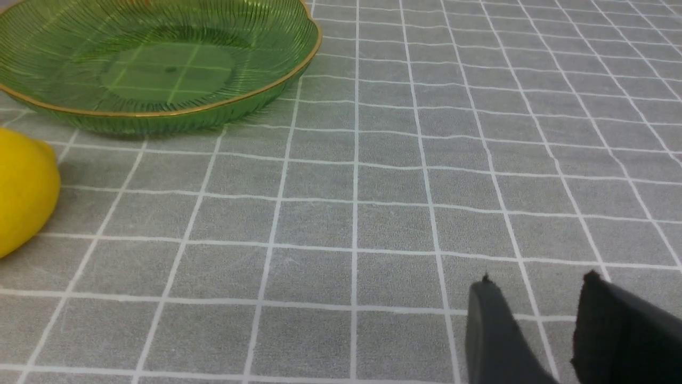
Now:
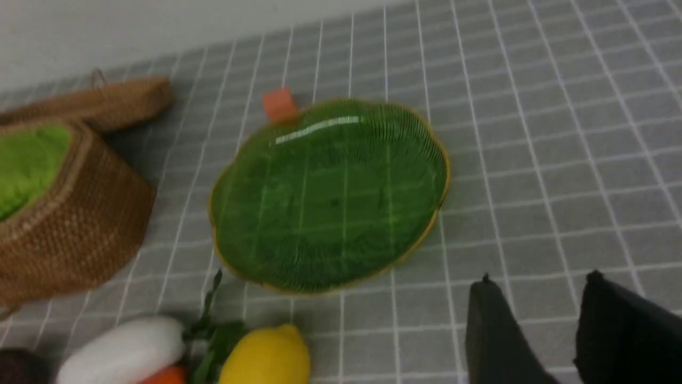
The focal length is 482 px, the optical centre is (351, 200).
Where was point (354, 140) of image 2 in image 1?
[216, 21]
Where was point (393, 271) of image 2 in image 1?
[221, 137]
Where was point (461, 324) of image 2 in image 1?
[290, 198]
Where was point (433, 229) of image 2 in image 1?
[284, 112]
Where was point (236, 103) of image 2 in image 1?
out of view
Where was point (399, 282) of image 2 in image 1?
[224, 150]
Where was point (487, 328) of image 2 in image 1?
on the gripper
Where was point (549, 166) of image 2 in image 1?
[425, 83]
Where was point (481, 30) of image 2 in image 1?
out of view
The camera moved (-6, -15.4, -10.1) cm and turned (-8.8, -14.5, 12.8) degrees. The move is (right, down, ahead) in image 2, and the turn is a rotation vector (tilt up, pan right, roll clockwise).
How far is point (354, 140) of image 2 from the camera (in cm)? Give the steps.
Same point in image 1: (216, 21)
Lens distortion: small
Corrected for the turn = (216, 21) rotated by (8.8, 14.5, -12.8) degrees = (291, -35)
Parallax in y = -35 - 140 = -175 px
Pixels from centre = -35 - 200 = -235 px
Depth = (focal length * move down - pixels from centre * move ahead) / parallax = (482 * (-15.4) - (-235) * (-10.1)) / (-175) = (-7422.8 - 2373.5) / (-175) = -9796.3 / (-175) = 56.0 cm
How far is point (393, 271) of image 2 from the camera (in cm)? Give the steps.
Same point in image 1: (221, 137)
Lens distortion: small
Corrected for the turn = (221, 137) rotated by (8.8, 14.5, -12.8) degrees = (325, 81)
Parallax in y = 81 - 271 = -190 px
Pixels from centre = 81 - 200 = -119 px
Depth = (focal length * move down - pixels from centre * move ahead) / parallax = (482 * (-15.4) - (-119) * (-10.1)) / (-190) = (-7422.8 - 1201.9) / (-190) = -8624.7 / (-190) = 45.4 cm
